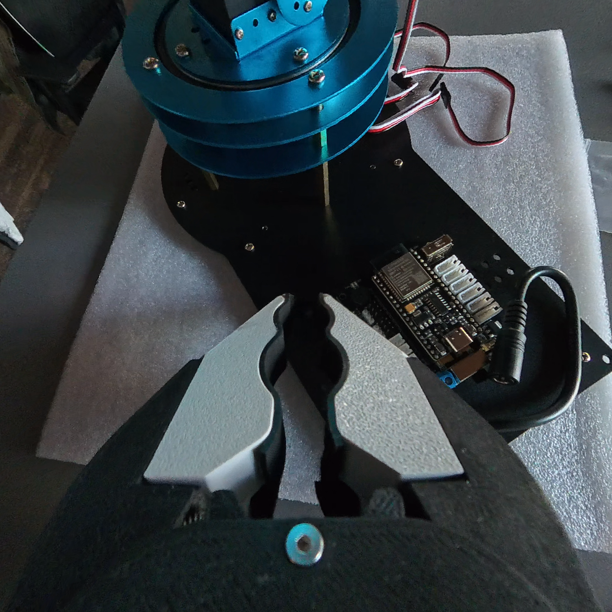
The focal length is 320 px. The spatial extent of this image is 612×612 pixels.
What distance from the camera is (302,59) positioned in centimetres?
13.0

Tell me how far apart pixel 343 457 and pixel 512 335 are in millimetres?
104

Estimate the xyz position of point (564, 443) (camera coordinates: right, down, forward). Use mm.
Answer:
(116, 62, 137)

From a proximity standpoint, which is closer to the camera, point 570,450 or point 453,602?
point 453,602

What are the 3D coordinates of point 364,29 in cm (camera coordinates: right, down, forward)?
(2.3, -11.1, 13.4)

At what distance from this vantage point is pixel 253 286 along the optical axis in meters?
0.18

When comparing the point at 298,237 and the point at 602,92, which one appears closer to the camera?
the point at 298,237

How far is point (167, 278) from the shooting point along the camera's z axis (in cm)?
19.1

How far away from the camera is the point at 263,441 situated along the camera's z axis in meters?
0.07

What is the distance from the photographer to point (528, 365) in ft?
0.48

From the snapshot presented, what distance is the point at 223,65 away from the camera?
0.14m

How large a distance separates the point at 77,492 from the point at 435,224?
0.607 ft

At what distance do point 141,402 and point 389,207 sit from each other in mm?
174

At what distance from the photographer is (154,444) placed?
0.07 metres

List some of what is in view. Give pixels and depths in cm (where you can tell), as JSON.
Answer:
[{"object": "black plug cable", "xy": [511, 339]}, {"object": "circuit board", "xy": [433, 306], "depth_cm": 14.3}, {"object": "blue round turntable", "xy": [258, 81], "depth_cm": 13.0}, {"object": "black baseplate", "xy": [298, 225], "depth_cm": 18.7}]

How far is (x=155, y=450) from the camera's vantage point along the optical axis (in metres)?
0.07

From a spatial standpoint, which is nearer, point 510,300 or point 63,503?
point 63,503

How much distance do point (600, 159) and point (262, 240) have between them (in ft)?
0.66
